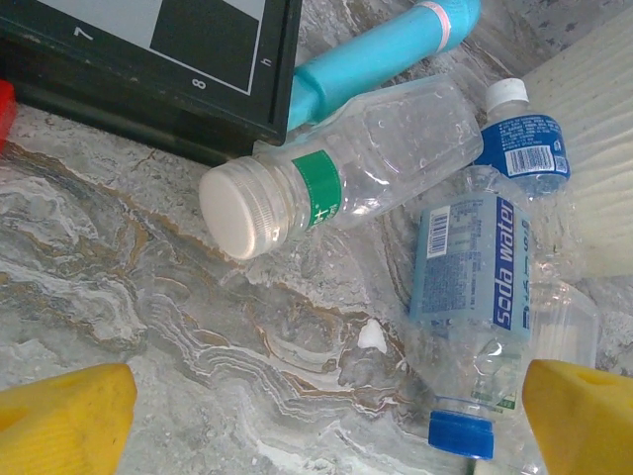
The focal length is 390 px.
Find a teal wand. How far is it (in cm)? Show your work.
Position in the image: (386, 54)
Opposite edges: (366, 32), (390, 77)
Size in pixels = √((390 − 366)² + (77 − 32)²) = 51 px
True size ≈ 3.1 cm
Distance from the camera = focal length × true size ÷ size in pixels = 390 × 3.1 ÷ 51 = 23.7 cm
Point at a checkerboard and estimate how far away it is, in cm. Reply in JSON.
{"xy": [148, 46], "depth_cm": 14.2}
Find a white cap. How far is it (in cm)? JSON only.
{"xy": [507, 93], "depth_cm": 29.8}
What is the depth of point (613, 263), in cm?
32.6
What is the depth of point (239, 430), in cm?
16.9
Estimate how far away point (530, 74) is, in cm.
36.5
